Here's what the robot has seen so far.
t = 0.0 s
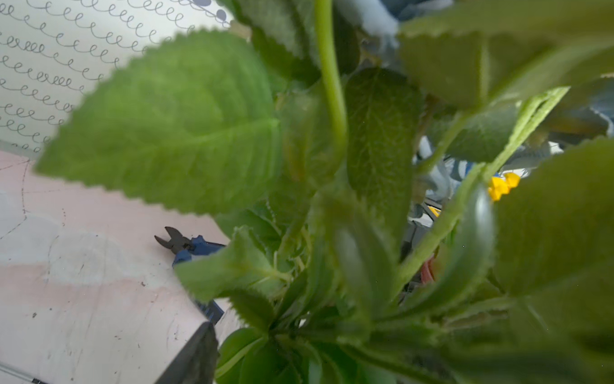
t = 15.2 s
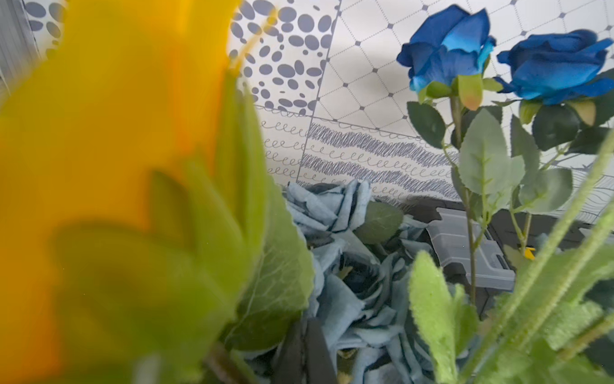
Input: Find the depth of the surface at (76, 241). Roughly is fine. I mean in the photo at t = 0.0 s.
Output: 0.35 metres
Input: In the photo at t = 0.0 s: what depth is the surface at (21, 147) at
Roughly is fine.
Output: 0.42 metres
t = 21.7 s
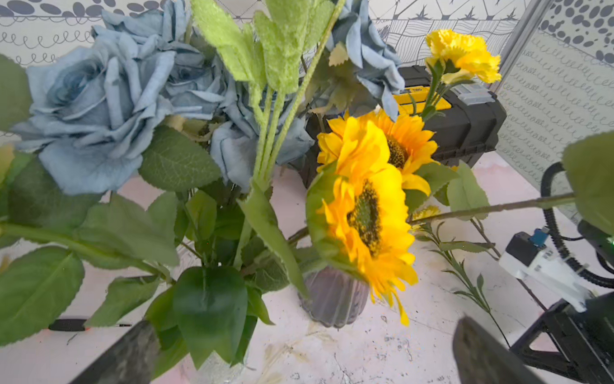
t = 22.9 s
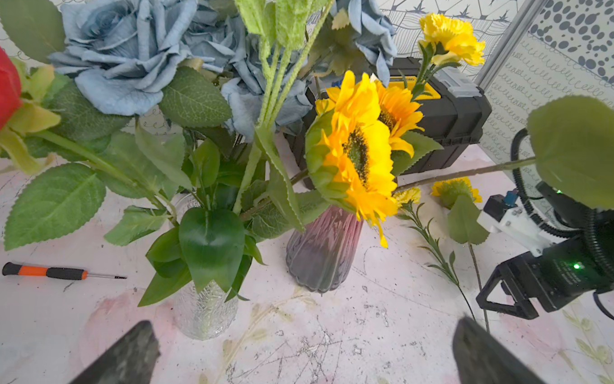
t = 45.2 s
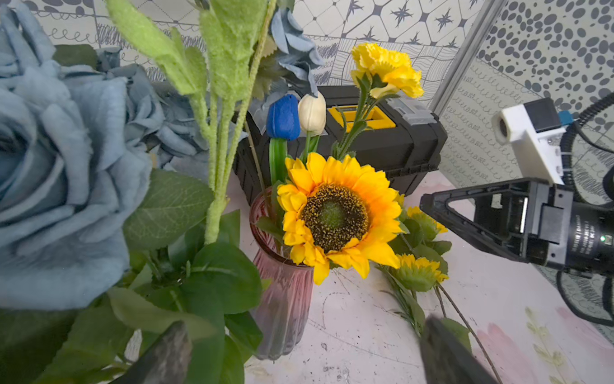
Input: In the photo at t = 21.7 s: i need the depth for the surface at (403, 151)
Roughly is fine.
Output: 0.25 metres
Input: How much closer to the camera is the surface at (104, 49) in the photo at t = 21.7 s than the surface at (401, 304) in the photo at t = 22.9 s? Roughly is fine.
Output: 0.35 metres
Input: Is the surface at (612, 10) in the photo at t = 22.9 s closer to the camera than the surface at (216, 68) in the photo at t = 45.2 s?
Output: no
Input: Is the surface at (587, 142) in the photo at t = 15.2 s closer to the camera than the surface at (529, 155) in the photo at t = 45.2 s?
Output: yes
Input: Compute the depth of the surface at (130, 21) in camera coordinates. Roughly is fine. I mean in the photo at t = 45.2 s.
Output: 0.13 metres
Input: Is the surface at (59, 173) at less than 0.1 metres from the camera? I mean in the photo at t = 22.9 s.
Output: no
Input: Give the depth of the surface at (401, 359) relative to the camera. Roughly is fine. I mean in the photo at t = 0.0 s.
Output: 0.08 metres
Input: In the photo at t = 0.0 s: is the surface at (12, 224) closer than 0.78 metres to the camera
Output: yes
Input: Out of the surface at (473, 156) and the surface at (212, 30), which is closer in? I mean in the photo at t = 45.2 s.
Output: the surface at (212, 30)
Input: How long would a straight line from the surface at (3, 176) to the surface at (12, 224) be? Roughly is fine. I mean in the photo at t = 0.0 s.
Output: 0.08 metres
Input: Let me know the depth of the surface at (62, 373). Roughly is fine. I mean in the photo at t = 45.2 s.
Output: 0.13 metres
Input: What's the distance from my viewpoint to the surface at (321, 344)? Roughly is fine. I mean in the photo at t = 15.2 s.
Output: 0.08 metres
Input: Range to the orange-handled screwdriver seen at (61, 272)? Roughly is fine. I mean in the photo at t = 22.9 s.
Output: 0.41 metres
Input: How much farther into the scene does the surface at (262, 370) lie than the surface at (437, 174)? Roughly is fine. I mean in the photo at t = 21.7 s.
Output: 0.15 metres
